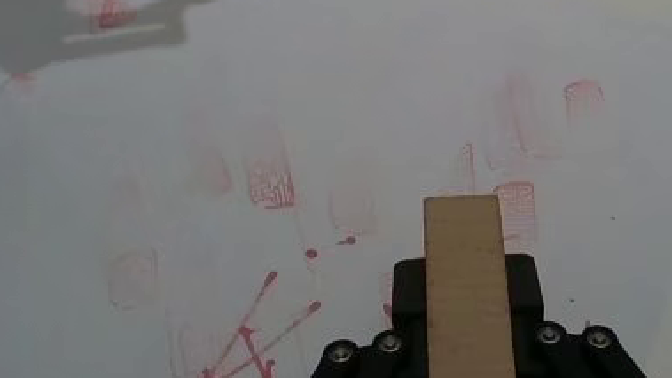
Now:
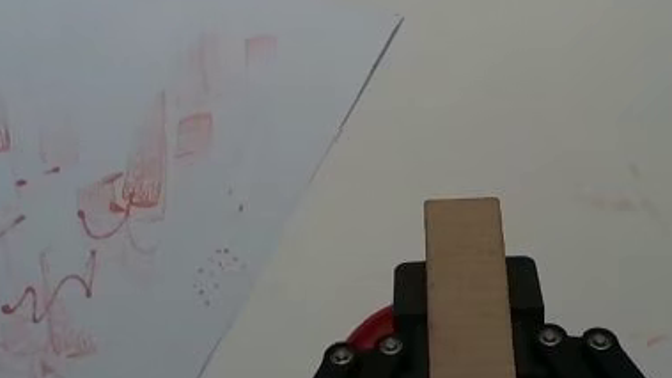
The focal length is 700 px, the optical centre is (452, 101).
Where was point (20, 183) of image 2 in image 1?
[310, 254]
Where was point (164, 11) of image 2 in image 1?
[461, 37]
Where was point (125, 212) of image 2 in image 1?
hidden
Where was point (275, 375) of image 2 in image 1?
out of view
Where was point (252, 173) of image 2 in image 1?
[593, 276]
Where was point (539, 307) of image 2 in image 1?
on the gripper
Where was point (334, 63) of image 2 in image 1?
out of view
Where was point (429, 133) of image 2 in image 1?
out of view
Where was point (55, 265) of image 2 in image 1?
out of view
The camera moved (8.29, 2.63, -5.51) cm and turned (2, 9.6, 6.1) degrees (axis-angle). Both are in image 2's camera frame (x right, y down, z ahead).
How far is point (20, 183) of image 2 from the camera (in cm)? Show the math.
In image 1: (310, 254)
Lens distortion: small
Corrected for the turn = (310, 254) rotated by (-2, -9.6, -6.1) degrees = (201, 309)
Disparity in x = 201 - 20 = 181 px
Pixels from centre = 201 - 452 = -251 px
Depth = (focal length · move right - pixels from centre · move ahead) / disparity = (700 · 8.29 - (-251) · (-5.51)) / 181 = (5803 - 1383.01) / 181 = 4419.99 / 181 = 24.4 cm
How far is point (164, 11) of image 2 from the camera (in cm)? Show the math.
In image 1: (461, 37)
Lens distortion: small
Corrected for the turn = (461, 37) rotated by (-2, -9.6, -6.1) degrees = (338, 67)
Disparity in x = 338 - 164 = 174 px
Pixels from centre = 338 - 452 = -114 px
Depth = (focal length · move right - pixels from centre · move ahead) / disparity = (700 · 8.29 - (-114) · (-5.51)) / 174 = (5803 - 628.14) / 174 = 5174.86 / 174 = 29.7 cm
